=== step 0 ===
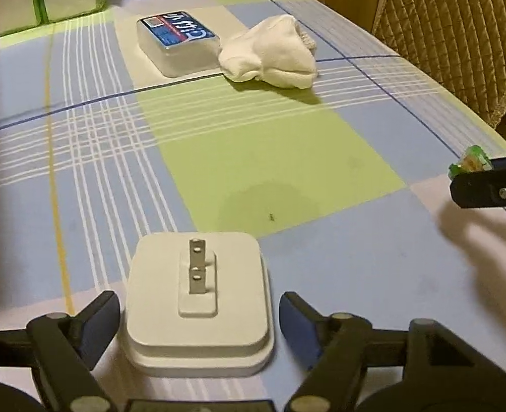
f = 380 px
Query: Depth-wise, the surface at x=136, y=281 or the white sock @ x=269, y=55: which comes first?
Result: surface at x=136, y=281
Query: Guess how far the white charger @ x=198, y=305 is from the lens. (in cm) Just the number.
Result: 13.6
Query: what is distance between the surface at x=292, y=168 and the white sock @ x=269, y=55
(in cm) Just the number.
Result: 10.2
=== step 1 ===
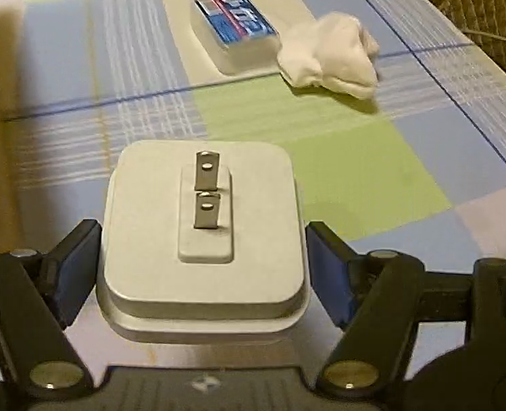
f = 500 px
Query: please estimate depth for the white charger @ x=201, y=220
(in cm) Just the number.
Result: 13.5
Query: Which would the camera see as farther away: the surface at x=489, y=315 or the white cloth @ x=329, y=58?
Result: white cloth @ x=329, y=58
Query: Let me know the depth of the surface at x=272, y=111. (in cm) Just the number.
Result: 39.3
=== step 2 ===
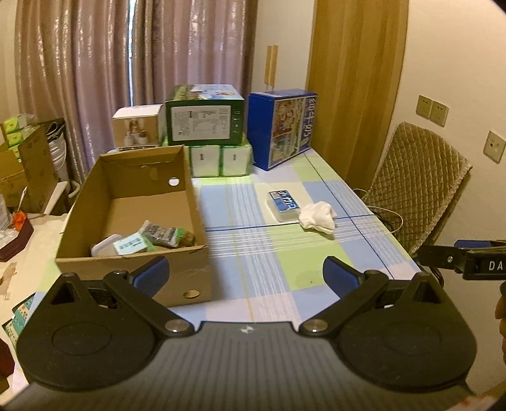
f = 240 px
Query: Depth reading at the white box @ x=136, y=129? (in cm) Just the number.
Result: 57.2
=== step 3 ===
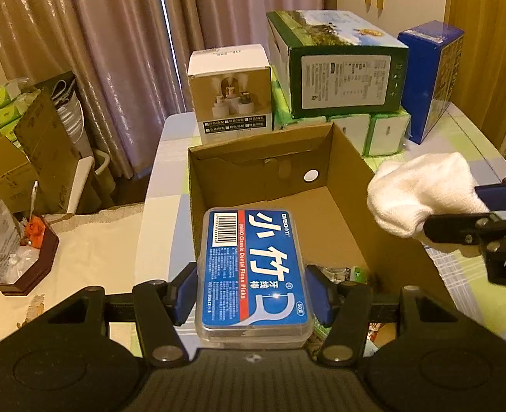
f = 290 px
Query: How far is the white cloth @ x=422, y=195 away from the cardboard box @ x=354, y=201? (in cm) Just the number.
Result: 22.8
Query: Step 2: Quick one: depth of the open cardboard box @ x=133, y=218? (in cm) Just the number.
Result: 49.3
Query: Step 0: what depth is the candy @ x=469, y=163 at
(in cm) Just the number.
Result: 18.9
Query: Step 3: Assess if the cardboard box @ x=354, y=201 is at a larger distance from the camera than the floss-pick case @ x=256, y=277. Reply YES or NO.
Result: YES.
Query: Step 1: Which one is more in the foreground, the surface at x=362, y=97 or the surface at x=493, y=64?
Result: surface at x=362, y=97
